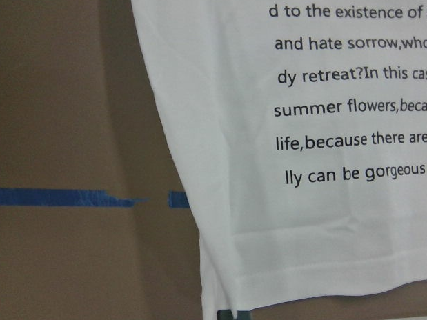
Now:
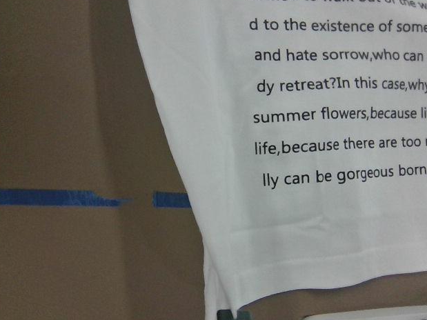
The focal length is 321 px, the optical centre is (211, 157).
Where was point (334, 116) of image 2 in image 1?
[362, 109]
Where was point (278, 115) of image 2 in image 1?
[301, 108]
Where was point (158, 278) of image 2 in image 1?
[174, 283]
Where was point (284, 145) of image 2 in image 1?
[308, 140]
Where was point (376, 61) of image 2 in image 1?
[406, 49]
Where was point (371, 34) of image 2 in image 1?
[399, 20]
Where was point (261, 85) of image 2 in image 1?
[282, 75]
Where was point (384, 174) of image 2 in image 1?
[415, 171]
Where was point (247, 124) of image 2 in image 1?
[268, 118]
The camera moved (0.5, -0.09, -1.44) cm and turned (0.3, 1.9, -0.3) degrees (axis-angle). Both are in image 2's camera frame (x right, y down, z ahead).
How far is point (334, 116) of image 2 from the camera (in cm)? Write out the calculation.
Same point in image 1: (362, 109)
Lens distortion: small
Without the rotation = (362, 109) rotated by (-0.3, -1.9, 0.3) degrees = (349, 112)
Disparity in x = 349 - 334 = 15 px
Pixels from centre = 349 - 211 = 138 px
Depth = (focal length × move right - pixels from centre × move ahead) / disparity = (321 × 0.5 - 138 × (-1.44)) / 15 = (160.5 - (-198.72)) / 15 = 359.22 / 15 = 23.9 cm
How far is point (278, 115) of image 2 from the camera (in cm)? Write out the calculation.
Same point in image 1: (301, 108)
Lens distortion: small
Without the rotation = (301, 108) rotated by (-0.3, -1.9, 0.3) degrees = (290, 111)
Disparity in x = 290 - 278 = 12 px
Pixels from centre = 290 - 211 = 79 px
Depth = (focal length × move right - pixels from centre × move ahead) / disparity = (321 × 0.5 - 79 × (-1.44)) / 12 = (160.5 - (-113.76)) / 12 = 274.26 / 12 = 22.9 cm
